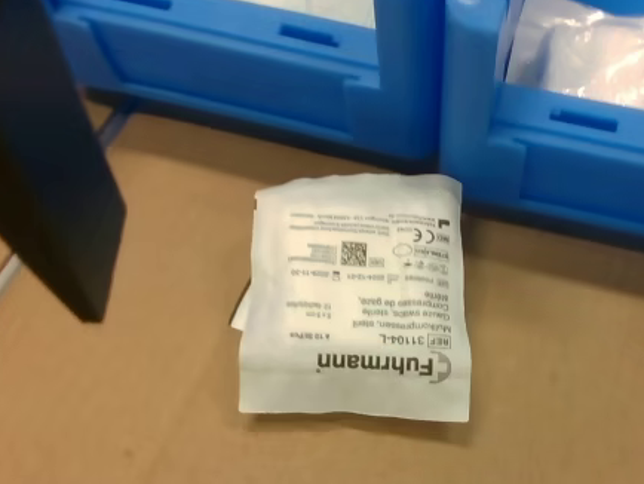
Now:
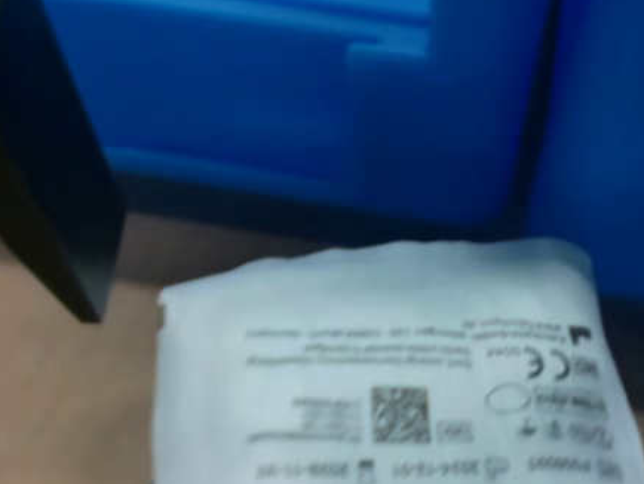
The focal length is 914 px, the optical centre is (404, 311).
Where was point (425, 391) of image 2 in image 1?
[365, 244]
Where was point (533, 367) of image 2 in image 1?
[416, 237]
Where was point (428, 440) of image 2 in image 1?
[364, 265]
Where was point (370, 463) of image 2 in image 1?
[337, 272]
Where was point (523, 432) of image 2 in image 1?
[405, 264]
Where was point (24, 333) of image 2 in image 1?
[188, 204]
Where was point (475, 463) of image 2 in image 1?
[383, 276]
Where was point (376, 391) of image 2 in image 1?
[344, 243]
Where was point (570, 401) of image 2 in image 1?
[430, 253]
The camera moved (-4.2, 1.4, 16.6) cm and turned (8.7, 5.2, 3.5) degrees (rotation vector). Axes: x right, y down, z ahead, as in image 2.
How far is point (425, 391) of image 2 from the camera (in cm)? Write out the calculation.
Same point in image 1: (365, 244)
Lens distortion: small
With the camera's turn undone = (365, 244) rotated by (-8.7, -5.2, -3.5) degrees = (281, 388)
Parallax in x = 281 − 425 = -144 px
Pixels from centre = 281 − 404 = -123 px
Depth = (focal length × move right − pixels from centre × move ahead) / parallax = (914 × (-4.2) − (-123) × 16.6) / (-144) = (-3838.8 − (-2041.8)) / (-144) = -1797 / (-144) = 12.5 cm
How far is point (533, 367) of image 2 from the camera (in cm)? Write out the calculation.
Same point in image 1: (416, 237)
Lens distortion: small
With the camera's turn undone = (416, 237) rotated by (-8.7, -5.2, -3.5) degrees = (333, 378)
Parallax in x = 333 − 533 = -200 px
Pixels from centre = 333 − 404 = -71 px
Depth = (focal length × move right − pixels from centre × move ahead) / parallax = (914 × (-4.2) − (-71) × 16.6) / (-200) = (-3838.8 − (-1178.6)) / (-200) = -2660.2 / (-200) = 13.3 cm
